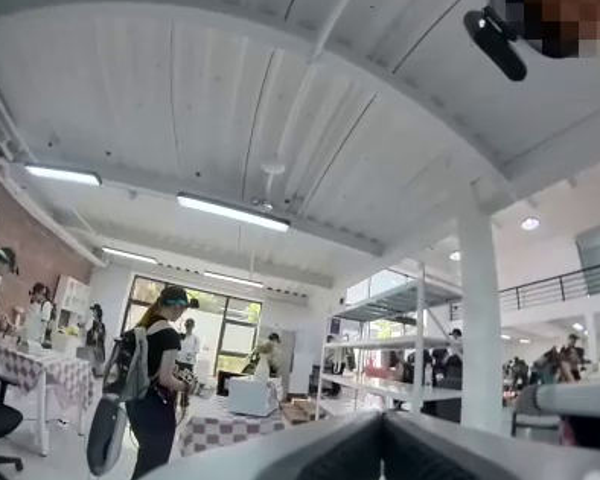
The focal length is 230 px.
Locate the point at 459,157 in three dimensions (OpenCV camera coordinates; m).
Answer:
(1.269, -0.778, 1.644)

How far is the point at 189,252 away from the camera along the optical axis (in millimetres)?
4308

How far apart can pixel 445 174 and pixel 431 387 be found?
200.1cm

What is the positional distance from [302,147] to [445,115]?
1.175m

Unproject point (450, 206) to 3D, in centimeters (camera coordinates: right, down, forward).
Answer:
(144.6, -40.6, 199.0)

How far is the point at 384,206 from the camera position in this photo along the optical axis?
8.153ft

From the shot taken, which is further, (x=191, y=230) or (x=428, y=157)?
(x=191, y=230)

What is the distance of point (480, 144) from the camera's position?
1390 mm

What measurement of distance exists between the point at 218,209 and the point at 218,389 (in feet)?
5.674

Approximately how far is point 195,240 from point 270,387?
326.2 cm

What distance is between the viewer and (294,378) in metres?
4.861

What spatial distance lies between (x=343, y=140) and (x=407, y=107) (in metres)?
0.681

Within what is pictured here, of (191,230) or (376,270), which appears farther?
(191,230)

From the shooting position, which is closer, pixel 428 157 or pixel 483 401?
pixel 483 401

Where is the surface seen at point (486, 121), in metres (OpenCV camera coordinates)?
(1.246, -0.969, 1.285)

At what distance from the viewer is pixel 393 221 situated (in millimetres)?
2671

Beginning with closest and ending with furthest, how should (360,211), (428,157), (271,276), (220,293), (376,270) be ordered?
1. (428,157)
2. (360,211)
3. (376,270)
4. (271,276)
5. (220,293)

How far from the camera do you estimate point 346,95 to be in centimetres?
155.7

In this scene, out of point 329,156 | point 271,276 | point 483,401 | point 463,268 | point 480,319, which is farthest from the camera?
point 271,276

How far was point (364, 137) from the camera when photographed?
1820 millimetres

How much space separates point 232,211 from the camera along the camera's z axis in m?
2.461

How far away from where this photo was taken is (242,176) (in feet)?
8.374

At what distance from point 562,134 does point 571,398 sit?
86.11 inches
